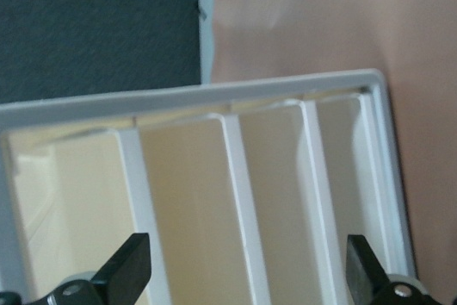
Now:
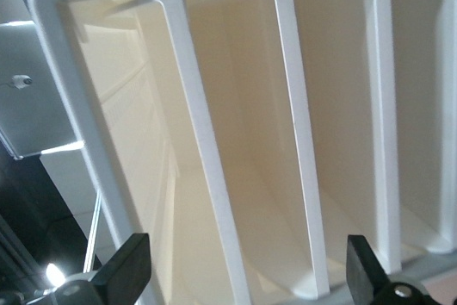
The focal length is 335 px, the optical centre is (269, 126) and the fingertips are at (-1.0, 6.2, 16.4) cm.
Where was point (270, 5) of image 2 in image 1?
[217, 133]
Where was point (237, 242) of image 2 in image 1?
out of view
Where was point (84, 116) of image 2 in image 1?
[6, 251]
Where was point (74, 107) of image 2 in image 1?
out of view
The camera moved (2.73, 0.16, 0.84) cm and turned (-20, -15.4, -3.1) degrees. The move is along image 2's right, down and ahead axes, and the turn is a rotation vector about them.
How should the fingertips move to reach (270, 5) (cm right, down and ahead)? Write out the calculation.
Same point in image 1: (217, 133)
Lens distortion: small
Corrected for the turn = (217, 133) rotated by (20, 15.4, 3.1) degrees = (311, 11)
Shift in x = 311 - 270 = 41 px
Pixels from centre = 311 - 269 = 42 px
Depth = (focal length * move right - pixels from centre * move ahead) / shift = (335 * 2.73 - 42 * 0.84) / 41 = (914.55 - 35.28) / 41 = 879.27 / 41 = 21.4 cm
Right of the camera = (x - centre x) * depth / focal length = (270 - 269) * 21.4 / 335 = 0.1 cm
Down from the camera = (y - centre y) * depth / focal length = (5 - 126) * 21.4 / 335 = -7.7 cm
From the fingertips = (right, down, depth) - fingertips = (0.1, -7.7, 21.4) - (-1.0, 6.2, 16.4) = (1.1, -13.9, 5.0) cm
Would the fingertips close on that exact spot? no
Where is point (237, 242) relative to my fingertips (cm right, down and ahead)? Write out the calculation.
Same point in image 1: out of view, so can't triangulate
Depth by eye ~ 24.3 cm
Right of the camera = (x - centre x) * depth / focal length = (237 - 269) * 24.3 / 335 = -2.3 cm
Down from the camera = (y - centre y) * depth / focal length = (242 - 126) * 24.3 / 335 = 8.4 cm
From the fingertips = (right, down, depth) - fingertips = (-2.3, 8.4, 24.3) - (-1.0, 6.2, 16.4) = (-1.3, 2.2, 7.9) cm
Would the fingertips close on that exact spot? no
